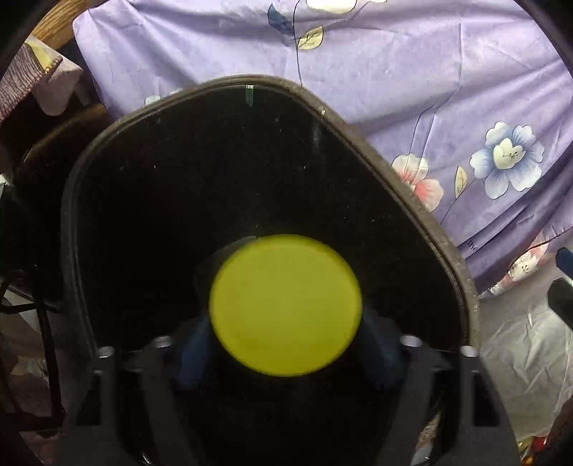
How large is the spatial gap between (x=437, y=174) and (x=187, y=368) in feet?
1.27

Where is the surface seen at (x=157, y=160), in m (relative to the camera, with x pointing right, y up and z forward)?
(-0.125, 0.077, 0.175)

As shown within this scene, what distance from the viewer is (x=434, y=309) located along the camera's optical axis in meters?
0.12

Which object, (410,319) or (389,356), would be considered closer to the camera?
(389,356)

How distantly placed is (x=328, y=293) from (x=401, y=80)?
0.28 meters

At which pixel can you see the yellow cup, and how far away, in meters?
(285,305), 0.086 meters

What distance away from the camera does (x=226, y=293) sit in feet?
0.29

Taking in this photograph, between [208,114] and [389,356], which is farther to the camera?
[208,114]

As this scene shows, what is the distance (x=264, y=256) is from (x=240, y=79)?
0.541 ft

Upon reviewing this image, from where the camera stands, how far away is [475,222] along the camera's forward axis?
240mm

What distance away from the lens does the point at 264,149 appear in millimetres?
215

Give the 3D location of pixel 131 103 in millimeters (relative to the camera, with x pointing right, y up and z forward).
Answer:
(-277, 243, 258)

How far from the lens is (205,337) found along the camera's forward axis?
0.272 ft

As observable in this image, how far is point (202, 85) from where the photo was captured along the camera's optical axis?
14.9 centimetres

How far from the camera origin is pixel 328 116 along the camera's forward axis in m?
0.14

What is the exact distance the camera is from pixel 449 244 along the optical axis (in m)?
0.10

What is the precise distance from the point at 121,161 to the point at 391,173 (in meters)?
0.21

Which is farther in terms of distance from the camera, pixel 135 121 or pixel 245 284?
pixel 135 121
